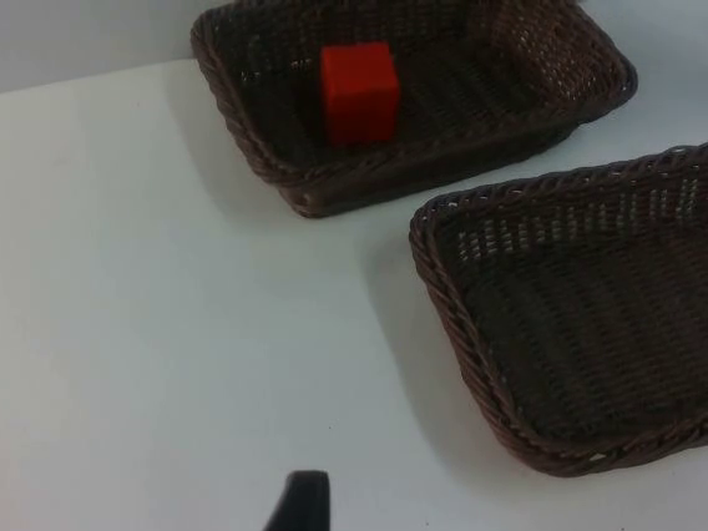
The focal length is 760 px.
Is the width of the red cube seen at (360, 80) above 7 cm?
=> No.
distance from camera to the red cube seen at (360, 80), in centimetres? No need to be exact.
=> Approx. 53 cm.
